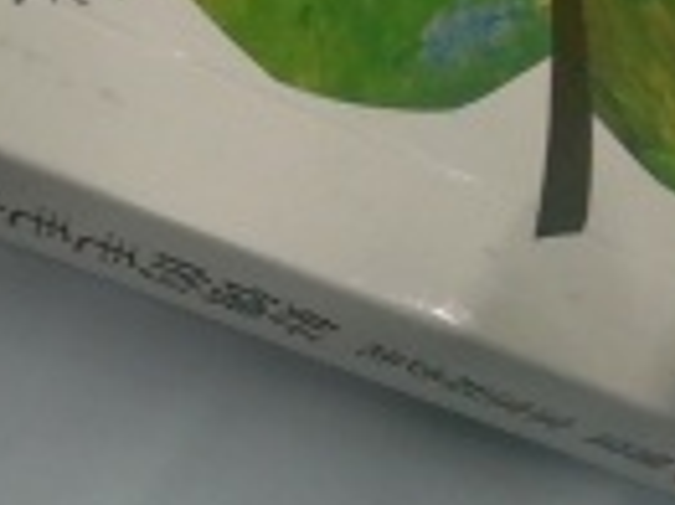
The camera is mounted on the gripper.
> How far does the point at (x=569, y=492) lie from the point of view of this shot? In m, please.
0.128
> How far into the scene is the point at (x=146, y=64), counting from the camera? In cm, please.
8.9
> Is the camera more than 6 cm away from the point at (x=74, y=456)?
yep
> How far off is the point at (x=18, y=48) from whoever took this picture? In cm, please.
8.5
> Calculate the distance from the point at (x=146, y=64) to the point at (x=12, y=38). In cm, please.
1.1
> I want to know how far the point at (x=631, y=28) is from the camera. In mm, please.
111
